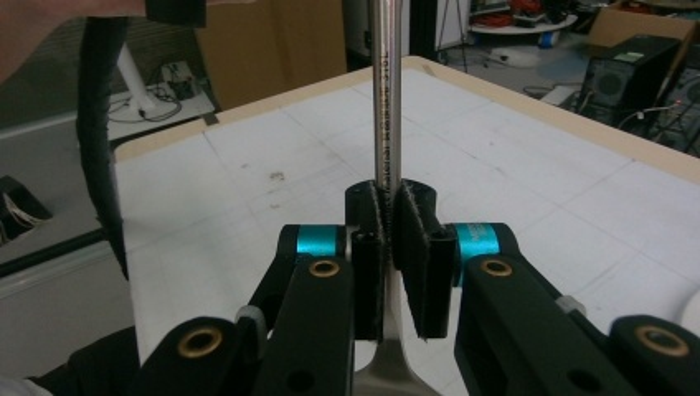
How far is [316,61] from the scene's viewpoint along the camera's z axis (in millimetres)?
1910

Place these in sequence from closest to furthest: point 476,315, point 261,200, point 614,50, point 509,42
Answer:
1. point 476,315
2. point 261,200
3. point 614,50
4. point 509,42

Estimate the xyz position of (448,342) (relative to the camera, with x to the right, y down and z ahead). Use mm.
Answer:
(68, 101, 248)

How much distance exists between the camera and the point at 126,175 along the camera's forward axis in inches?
18.02

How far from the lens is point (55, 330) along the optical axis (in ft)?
3.350

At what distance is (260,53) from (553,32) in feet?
7.103

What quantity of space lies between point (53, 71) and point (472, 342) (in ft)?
8.890

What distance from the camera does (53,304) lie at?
1.095 meters

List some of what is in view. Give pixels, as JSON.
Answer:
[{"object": "metal shaft", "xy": [385, 106]}]

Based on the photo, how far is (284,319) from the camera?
0.185 ft

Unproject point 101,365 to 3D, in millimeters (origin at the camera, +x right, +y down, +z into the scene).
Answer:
(-235, 159, 337)

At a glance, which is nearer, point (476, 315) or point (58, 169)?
point (476, 315)

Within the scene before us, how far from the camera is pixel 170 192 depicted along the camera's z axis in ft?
1.377

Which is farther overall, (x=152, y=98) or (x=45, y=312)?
(x=152, y=98)

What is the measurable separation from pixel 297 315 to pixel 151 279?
0.314m

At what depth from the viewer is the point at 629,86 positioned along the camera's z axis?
1.391 meters

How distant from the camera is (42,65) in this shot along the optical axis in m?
1.990

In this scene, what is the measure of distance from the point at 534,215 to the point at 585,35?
10.286 ft
